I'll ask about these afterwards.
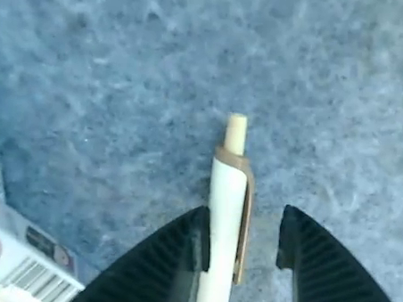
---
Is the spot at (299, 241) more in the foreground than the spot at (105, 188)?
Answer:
Yes.
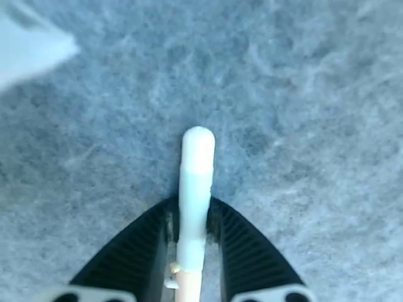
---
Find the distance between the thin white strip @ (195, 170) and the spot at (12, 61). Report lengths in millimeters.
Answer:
67 mm.
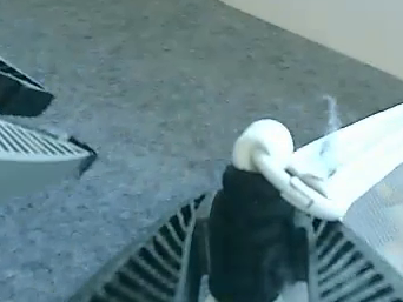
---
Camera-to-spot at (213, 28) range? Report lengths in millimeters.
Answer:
514 mm.
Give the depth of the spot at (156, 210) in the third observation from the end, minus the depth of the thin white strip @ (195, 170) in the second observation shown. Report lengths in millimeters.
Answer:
30 mm.
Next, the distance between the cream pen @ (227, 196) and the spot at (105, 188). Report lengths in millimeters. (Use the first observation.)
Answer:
40 mm.
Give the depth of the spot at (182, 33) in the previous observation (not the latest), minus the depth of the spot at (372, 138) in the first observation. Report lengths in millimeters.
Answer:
-37 mm.
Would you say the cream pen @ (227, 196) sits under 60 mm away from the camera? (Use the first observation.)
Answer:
No.
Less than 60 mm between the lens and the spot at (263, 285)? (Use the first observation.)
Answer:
No.
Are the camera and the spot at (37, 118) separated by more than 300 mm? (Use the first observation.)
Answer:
No.
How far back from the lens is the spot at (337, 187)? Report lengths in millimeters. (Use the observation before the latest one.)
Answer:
107 mm.
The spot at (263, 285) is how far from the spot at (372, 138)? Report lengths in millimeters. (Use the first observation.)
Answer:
61 mm.
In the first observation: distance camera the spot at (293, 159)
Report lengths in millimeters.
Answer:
122 mm.
